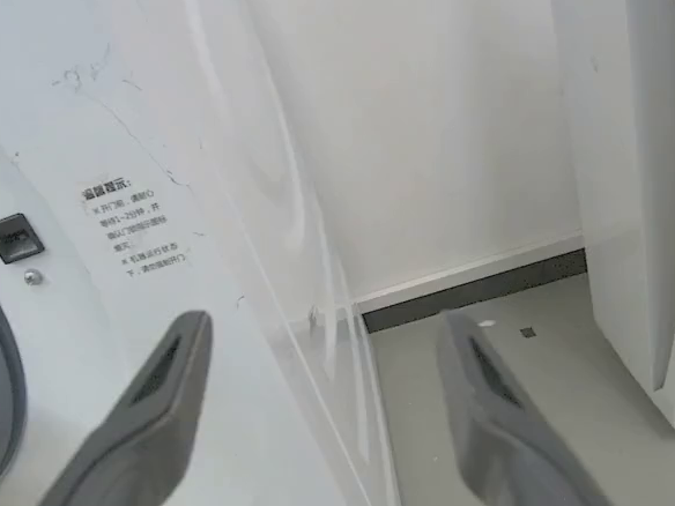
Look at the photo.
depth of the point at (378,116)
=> Around 76.7 cm.
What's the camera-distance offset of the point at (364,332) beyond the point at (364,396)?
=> Estimated 26.6 cm.
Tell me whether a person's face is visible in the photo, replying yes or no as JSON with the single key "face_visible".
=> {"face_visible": "no"}
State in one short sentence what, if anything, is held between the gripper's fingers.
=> The gripper's fingers are open and hold nothing.
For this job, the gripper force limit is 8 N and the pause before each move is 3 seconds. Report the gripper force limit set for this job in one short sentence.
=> The gripper force limit is 8 N.
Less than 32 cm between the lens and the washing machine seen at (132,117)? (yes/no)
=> yes
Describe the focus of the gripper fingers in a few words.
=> Slightly blurry, out of focus
